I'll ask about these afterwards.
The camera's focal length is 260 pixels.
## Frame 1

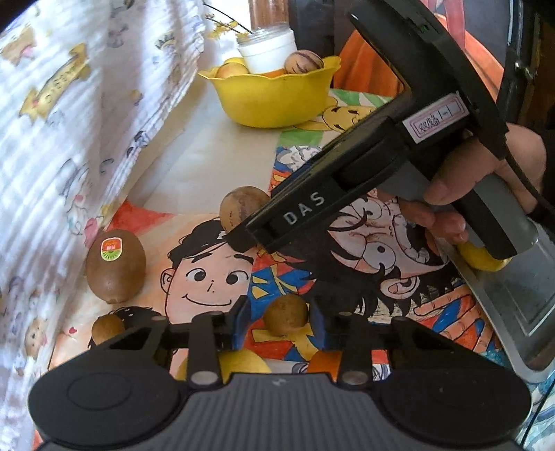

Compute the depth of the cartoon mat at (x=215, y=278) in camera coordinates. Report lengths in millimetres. About 199 millimetres
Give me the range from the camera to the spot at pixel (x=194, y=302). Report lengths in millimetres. About 185 millimetres
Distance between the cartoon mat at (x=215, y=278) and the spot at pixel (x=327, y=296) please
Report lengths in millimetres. About 88 millimetres
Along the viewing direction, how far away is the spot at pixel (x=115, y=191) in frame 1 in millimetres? About 192 millimetres
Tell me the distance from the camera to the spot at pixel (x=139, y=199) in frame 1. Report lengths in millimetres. About 260 millimetres
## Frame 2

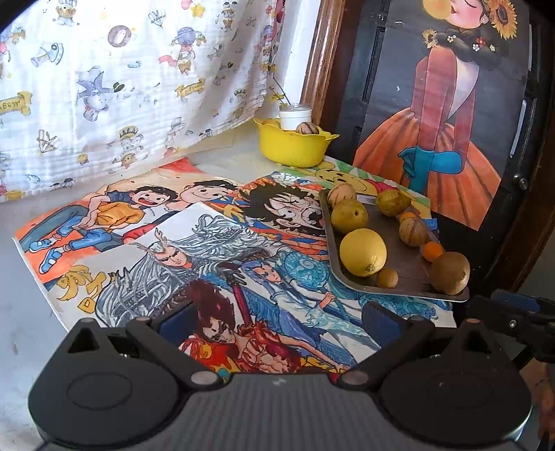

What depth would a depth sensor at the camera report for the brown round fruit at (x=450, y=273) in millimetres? About 258 millimetres
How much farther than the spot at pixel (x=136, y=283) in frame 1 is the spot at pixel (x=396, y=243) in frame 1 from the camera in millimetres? About 34 millimetres
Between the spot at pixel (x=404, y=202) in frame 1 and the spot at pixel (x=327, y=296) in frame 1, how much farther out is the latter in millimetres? About 38 millimetres
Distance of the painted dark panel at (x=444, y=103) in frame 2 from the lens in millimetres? About 679 millimetres
